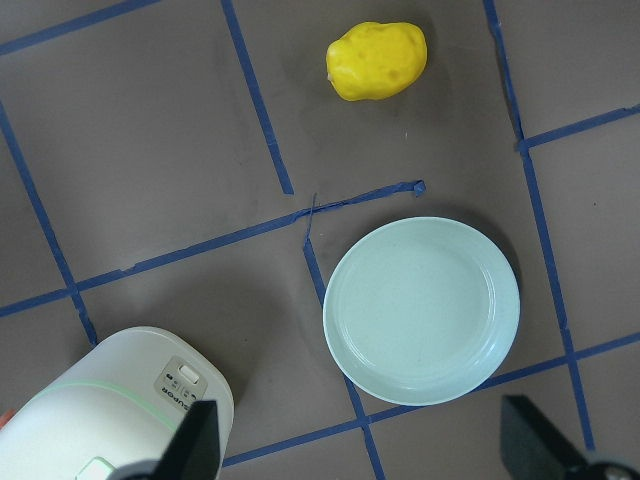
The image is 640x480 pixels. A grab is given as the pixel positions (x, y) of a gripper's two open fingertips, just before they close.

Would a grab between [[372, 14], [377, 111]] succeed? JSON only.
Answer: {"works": true}

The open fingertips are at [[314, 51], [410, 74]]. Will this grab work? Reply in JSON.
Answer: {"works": false, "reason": "finger_hits_object"}

